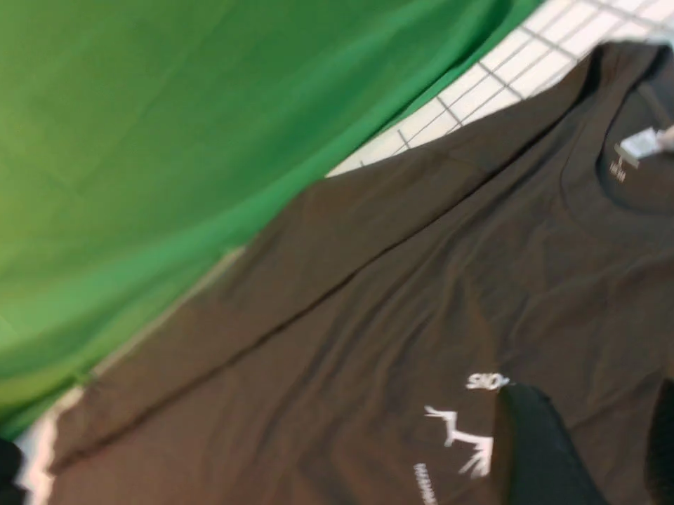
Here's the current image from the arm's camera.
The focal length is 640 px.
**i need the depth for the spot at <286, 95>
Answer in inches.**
That's 25.7in.

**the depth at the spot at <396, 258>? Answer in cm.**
It's roughly 48.6cm from the lens.

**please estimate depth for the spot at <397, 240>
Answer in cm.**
That's 50.2cm.

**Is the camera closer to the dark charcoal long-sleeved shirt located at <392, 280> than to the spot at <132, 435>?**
yep

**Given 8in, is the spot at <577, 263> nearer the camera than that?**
nope

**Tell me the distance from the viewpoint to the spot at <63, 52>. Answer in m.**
Somewhere near 0.616m.

